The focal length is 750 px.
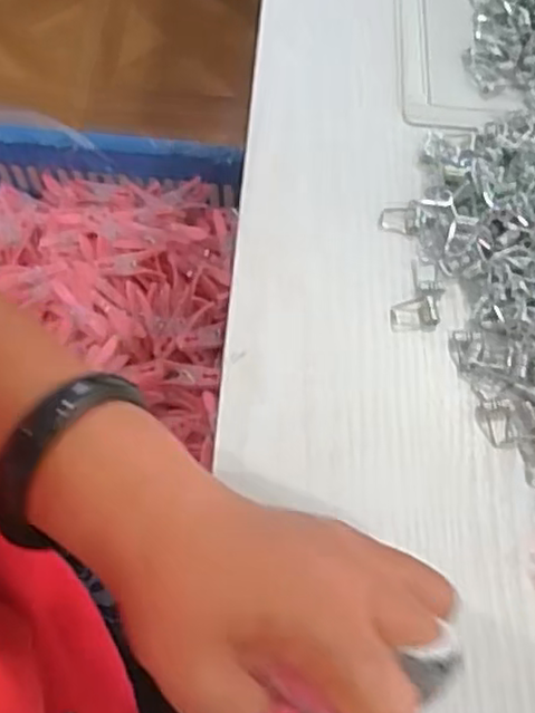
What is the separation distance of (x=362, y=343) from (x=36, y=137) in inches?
25.07

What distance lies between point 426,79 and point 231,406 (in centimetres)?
26.0

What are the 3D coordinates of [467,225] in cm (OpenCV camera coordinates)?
(10.7, -7.1, 39.6)

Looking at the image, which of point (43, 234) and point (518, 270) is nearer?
point (518, 270)

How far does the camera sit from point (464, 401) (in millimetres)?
364

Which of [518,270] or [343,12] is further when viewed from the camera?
[343,12]

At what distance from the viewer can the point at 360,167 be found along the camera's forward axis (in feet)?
1.43

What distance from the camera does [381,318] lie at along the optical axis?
38.8 cm

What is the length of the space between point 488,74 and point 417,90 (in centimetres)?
4.7

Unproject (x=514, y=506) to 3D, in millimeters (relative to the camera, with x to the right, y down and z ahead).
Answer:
(113, 67, 341)

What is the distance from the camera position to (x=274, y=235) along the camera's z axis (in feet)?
1.34

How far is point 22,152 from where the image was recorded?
2.942 feet

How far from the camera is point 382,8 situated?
0.52 metres

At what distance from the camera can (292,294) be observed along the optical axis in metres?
0.39

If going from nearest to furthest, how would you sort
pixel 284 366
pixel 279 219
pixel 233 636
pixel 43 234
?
pixel 233 636, pixel 284 366, pixel 279 219, pixel 43 234

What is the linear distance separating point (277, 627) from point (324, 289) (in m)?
0.21

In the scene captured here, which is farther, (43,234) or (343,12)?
(43,234)

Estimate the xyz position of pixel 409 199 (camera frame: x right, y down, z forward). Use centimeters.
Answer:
(8.1, -9.1, 42.3)

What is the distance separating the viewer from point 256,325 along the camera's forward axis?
1.253 ft

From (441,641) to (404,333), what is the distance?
181 millimetres

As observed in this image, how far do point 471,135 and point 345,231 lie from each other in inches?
4.31

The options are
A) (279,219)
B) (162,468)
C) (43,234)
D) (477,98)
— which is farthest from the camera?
(43,234)

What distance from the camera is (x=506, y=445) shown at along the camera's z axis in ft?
1.16
